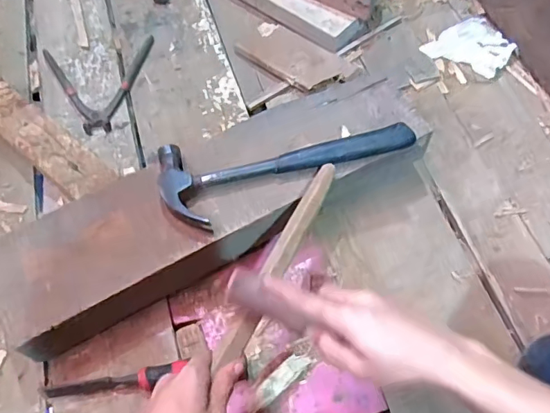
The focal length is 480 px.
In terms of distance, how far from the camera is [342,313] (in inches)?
16.10

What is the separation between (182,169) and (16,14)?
0.602 m

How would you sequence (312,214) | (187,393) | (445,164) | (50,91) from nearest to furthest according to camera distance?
(187,393) < (312,214) < (445,164) < (50,91)

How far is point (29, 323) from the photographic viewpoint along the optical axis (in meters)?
0.532

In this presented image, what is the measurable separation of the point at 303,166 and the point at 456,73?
0.380 metres

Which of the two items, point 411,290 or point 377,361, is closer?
point 377,361

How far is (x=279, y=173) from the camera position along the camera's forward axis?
0.614 m

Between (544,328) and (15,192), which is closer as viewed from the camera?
(544,328)

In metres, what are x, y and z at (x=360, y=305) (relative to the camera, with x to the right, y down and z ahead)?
(0.073, 0.084, 0.410)

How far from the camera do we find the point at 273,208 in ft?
1.962

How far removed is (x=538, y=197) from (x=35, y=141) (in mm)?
727

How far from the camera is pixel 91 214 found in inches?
23.50

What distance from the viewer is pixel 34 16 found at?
0.926 m

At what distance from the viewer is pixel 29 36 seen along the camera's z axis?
35.72 inches

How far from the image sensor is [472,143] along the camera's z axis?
73.7 centimetres

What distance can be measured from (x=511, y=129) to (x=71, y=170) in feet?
2.185

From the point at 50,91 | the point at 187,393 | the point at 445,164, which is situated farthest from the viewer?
the point at 50,91

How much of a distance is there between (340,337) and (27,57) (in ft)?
2.591

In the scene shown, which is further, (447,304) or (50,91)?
(50,91)

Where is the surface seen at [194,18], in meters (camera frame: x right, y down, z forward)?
(-0.152, -0.354, 0.910)

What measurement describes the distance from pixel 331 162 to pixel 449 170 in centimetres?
22.0

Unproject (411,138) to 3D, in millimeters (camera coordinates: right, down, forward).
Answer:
(172, -85, 609)

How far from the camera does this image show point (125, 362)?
59.1cm
